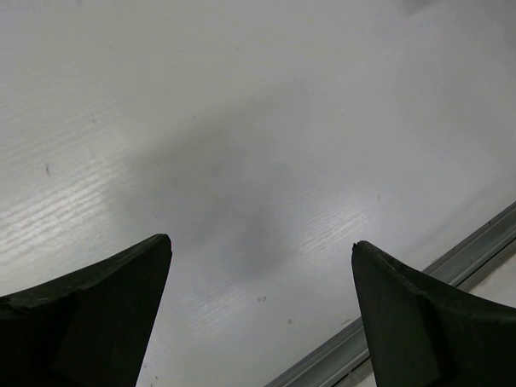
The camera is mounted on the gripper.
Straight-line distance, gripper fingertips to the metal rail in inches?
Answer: 16.9 in
